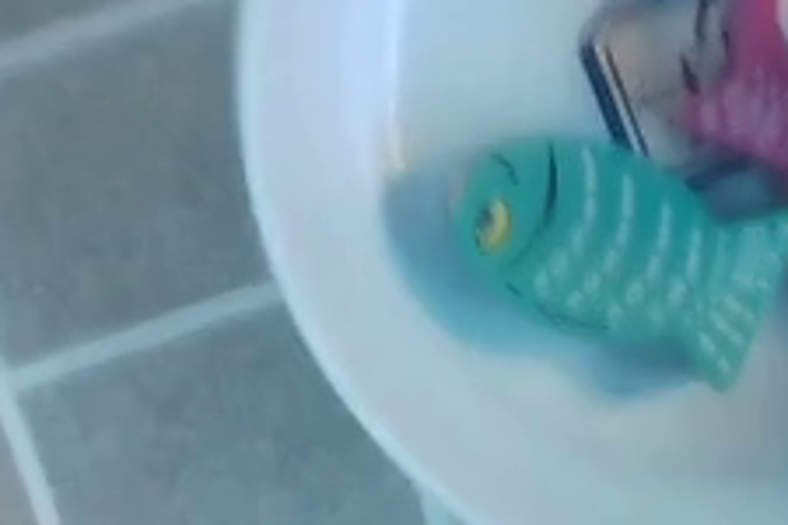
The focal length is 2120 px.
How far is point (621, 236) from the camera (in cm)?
24.3
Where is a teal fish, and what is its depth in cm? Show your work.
Location: (590, 232)
Edges: (468, 187), (768, 304)
Span in the image = √((768 - 468)² + (304 - 187)²) = 322 px
Real span ≈ 3.7 cm
Depth = focal length × real span / span in the image = 2120 × 3.7 / 322 = 24.4 cm
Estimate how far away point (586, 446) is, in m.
0.256
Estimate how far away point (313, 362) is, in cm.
26.4
